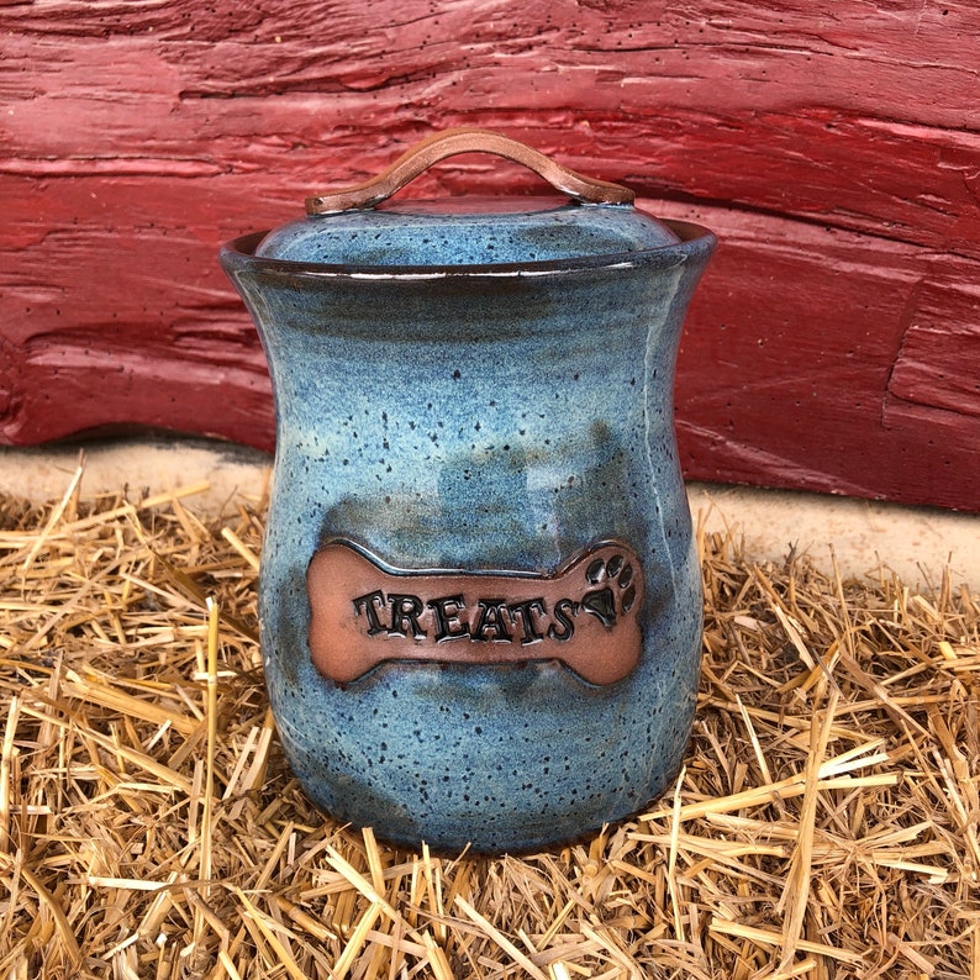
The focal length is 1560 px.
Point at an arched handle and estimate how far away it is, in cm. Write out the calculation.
Position in the image: (467, 146)
Endpoints: (306, 200), (627, 188)
Size in pixels = sqrt((627 - 306)**2 + (200 - 188)**2) = 321 px
Physical size ~ 10.0 cm
Distance from the camera = focal length * physical size / size in pixels = 1560 * 10.0 / 321 = 48.6 cm
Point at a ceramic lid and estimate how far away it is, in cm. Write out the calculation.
Position in the image: (467, 217)
Endpoints: (259, 243), (663, 225)
Size in pixels = sqrt((663 - 259)**2 + (243 - 225)**2) = 404 px
Physical size ~ 12.2 cm
Distance from the camera = focal length * physical size / size in pixels = 1560 * 12.2 / 404 = 47.1 cm
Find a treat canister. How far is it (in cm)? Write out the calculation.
Position in the image: (478, 504)
Endpoints: (463, 133), (493, 849)
Size in pixels = sqrt((493 - 463)**2 + (849 - 133)**2) = 717 px
Physical size ~ 21.3 cm
Distance from the camera = focal length * physical size / size in pixels = 1560 * 21.3 / 717 = 46.3 cm
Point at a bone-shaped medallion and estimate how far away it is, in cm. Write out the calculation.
Position in the image: (474, 615)
Endpoints: (311, 612), (637, 615)
Size in pixels = sqrt((637 - 311)**2 + (615 - 612)**2) = 326 px
Physical size ~ 9.6 cm
Distance from the camera = focal length * physical size / size in pixels = 1560 * 9.6 / 326 = 45.9 cm
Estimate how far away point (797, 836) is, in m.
0.498
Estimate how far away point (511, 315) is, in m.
0.437
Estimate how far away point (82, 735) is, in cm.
55.9
